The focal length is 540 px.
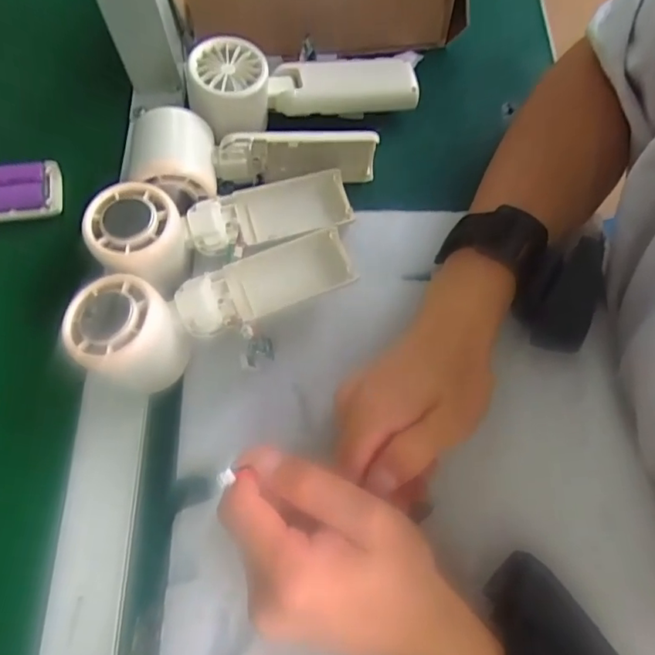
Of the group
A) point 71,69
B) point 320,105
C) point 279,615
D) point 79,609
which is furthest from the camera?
point 71,69

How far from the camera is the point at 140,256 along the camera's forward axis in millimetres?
320

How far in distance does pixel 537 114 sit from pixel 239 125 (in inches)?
8.19

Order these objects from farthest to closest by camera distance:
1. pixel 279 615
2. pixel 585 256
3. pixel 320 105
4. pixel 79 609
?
1. pixel 320 105
2. pixel 585 256
3. pixel 79 609
4. pixel 279 615

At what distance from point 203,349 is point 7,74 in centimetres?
35.8

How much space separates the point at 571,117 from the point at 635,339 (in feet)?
0.529

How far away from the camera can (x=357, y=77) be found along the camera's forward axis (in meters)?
0.396

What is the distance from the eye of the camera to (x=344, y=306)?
325 millimetres

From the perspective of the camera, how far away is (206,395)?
0.327m

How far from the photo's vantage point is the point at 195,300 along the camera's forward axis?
31.7cm

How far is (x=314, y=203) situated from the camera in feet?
1.196

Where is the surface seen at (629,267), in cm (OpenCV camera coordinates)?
(17.6, -3.5, 31.6)

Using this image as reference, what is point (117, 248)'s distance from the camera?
12.48 inches

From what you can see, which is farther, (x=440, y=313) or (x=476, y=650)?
(x=440, y=313)

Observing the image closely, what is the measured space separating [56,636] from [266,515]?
0.160 metres

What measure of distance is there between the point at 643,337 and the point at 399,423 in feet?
0.489

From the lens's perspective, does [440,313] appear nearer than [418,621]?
No

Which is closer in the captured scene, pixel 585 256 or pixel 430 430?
pixel 430 430

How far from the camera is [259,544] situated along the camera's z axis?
213 mm

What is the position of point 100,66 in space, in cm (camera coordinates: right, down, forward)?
(-17.6, -20.2, 42.0)

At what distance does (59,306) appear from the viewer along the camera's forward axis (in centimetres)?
41.7

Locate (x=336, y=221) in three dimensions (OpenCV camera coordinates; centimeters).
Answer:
(0.6, -7.0, 35.7)

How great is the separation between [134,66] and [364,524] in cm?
37.0
